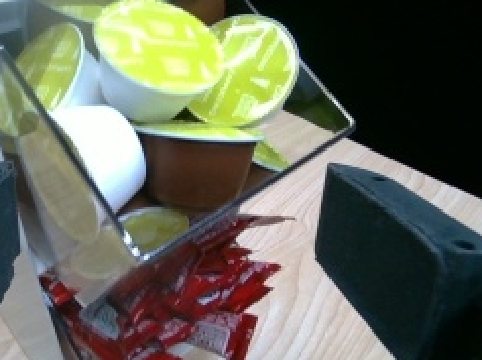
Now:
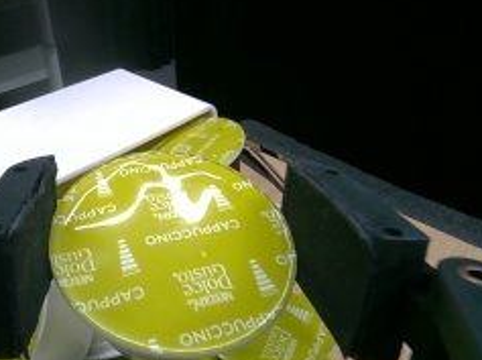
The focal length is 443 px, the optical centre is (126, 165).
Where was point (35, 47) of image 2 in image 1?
out of view
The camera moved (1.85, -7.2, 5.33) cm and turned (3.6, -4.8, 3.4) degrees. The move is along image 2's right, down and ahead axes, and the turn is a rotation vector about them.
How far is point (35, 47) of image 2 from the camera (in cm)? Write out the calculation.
Same point in image 1: out of view, so can't triangulate
Estimated depth: about 189.4 cm
